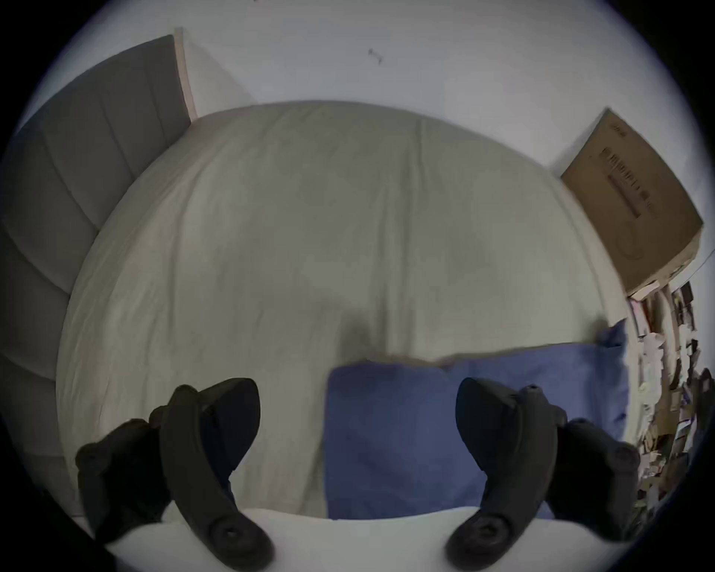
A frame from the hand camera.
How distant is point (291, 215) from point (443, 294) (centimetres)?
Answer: 18.2 centimetres
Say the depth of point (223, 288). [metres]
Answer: 0.173 metres
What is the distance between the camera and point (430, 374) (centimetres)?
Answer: 16.2 centimetres
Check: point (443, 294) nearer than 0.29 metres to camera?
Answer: yes
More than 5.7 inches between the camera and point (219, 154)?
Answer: yes
